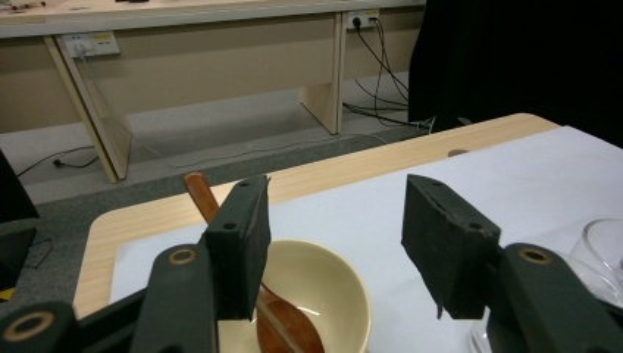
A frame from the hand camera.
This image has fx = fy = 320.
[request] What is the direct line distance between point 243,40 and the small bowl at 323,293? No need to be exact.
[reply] 142 cm
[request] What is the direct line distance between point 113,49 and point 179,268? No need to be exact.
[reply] 152 cm
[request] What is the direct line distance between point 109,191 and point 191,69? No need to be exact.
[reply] 70 cm
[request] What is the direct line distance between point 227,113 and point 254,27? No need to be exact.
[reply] 90 cm
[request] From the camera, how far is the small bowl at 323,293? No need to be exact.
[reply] 26 cm
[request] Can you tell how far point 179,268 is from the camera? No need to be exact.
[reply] 6 cm
